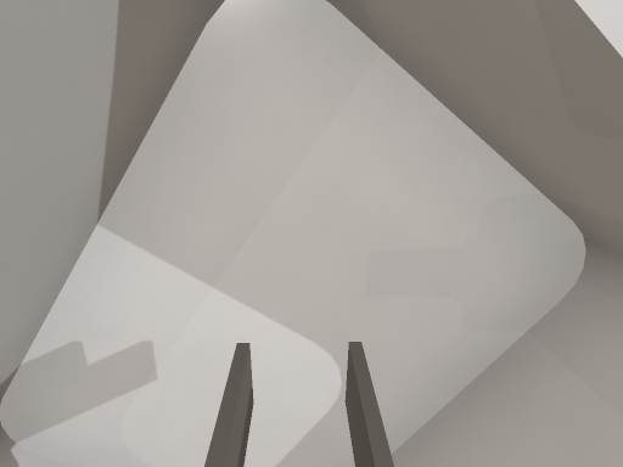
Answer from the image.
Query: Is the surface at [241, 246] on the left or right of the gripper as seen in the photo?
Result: That's left.
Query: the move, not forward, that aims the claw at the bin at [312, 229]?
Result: Shift 0.6 centimetres to the right and 2.5 centimetres up.
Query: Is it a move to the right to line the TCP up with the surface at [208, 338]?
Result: no
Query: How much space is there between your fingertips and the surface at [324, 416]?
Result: The gap is 11.1 centimetres.
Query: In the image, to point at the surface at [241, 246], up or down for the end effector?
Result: Go up.
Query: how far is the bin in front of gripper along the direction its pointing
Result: That'd be 6.0 centimetres.
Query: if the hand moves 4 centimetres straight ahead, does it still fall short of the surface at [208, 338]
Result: yes
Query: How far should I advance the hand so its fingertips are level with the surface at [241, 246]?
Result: Roughly 5.9 centimetres.
